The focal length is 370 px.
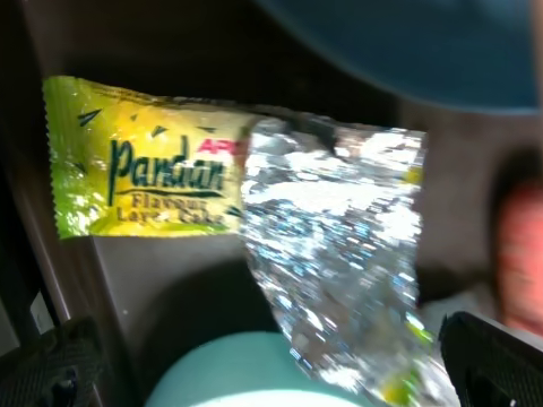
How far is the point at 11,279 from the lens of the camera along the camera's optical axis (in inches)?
5.00

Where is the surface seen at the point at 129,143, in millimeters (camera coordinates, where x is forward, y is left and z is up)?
(123, 48, 20)

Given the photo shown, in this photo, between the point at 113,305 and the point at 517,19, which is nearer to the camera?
the point at 517,19

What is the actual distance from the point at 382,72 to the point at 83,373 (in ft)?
0.336

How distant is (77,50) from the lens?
12.0 cm

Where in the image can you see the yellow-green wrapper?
(148,170)

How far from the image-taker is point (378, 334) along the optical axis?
4.95 inches

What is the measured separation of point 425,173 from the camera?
0.150 meters

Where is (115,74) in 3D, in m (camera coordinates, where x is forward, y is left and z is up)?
(0.124, 0.053, 0.044)

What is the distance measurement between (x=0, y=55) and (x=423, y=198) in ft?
0.532

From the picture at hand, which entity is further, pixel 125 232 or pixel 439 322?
pixel 439 322

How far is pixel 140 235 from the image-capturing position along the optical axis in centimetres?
14.4

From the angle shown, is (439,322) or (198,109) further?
(439,322)

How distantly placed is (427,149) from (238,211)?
0.079 metres

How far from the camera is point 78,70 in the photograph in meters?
0.122

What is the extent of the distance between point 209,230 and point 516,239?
120mm

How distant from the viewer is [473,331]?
83mm

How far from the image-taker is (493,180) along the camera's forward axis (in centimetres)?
15.4
